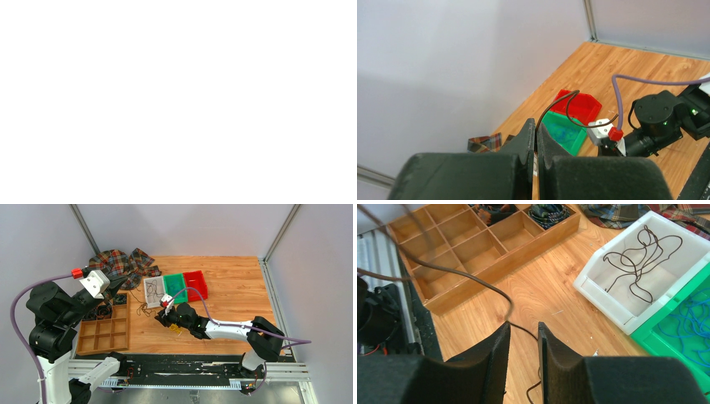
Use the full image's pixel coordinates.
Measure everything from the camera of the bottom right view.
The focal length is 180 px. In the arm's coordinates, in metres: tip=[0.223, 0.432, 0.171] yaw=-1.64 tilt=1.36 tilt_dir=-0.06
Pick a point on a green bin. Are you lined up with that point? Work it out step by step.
Green bin: pixel (673, 333)
Where the gripper would land if lowered straight down: (534, 361)
Error right in the image ≈ 0.226 m
Error up in the image ≈ 0.040 m
Image right, in the arm's axes = (cos(yaw), sin(yaw)) = (cos(-1.64), sin(-1.64)) = (-0.069, -0.998)
Image up, in the arm's axes = (-sin(yaw), cos(yaw)) = (0.998, -0.069)
Move = error right * image right + error up * image up = 0.226 * (-0.069, -0.998) + 0.040 * (0.998, -0.069) = (0.024, -0.228) m
New position = tip + move = (0.223, 0.432) + (0.024, -0.228) = (0.247, 0.204) m
Distance to move = sqrt(0.024^2 + (-0.228)^2) = 0.229 m
Lined up (within 0.02 m)? 0.229 >= 0.02, so no
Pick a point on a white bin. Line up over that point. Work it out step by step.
White bin: pixel (606, 302)
Where the gripper would land if lowered straight down: (534, 361)
Error right in the image ≈ 0.117 m
Error up in the image ≈ 0.080 m
Image right, in the arm's axes = (cos(yaw), sin(yaw)) = (cos(-1.64), sin(-1.64)) = (-0.069, -0.998)
Image up, in the arm's axes = (-sin(yaw), cos(yaw)) = (0.998, -0.069)
Move = error right * image right + error up * image up = 0.117 * (-0.069, -0.998) + 0.080 * (0.998, -0.069) = (0.072, -0.122) m
New position = tip + move = (0.223, 0.432) + (0.072, -0.122) = (0.295, 0.310) m
Distance to move = sqrt(0.072^2 + (-0.122)^2) = 0.142 m
Lined up before moving (within 0.02 m)? 0.142 >= 0.02, so no
